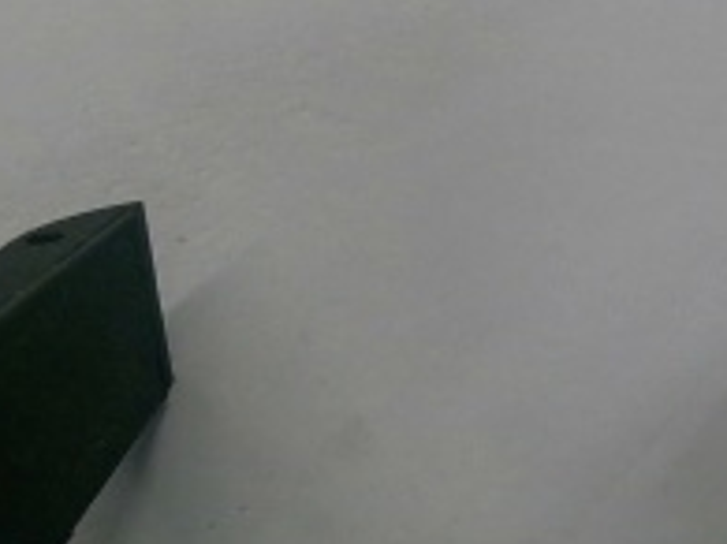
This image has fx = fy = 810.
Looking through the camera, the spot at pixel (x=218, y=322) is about 11 centimeters away.
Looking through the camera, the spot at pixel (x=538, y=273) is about 10 centimeters away.
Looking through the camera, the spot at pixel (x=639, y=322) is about 10 centimeters away.
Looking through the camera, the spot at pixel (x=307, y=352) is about 10 centimeters away.
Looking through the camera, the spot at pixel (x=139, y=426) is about 9 centimeters away.
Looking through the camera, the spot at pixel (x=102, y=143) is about 12 centimeters away.
